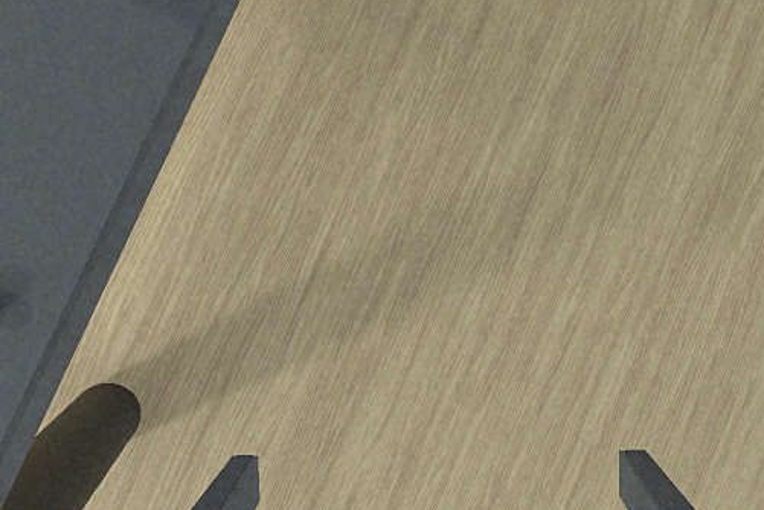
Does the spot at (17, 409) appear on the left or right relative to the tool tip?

Left.

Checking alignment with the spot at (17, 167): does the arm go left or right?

Left.

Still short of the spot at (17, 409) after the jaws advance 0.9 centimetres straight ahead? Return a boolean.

True

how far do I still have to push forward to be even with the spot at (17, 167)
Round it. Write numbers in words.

Two centimetres.

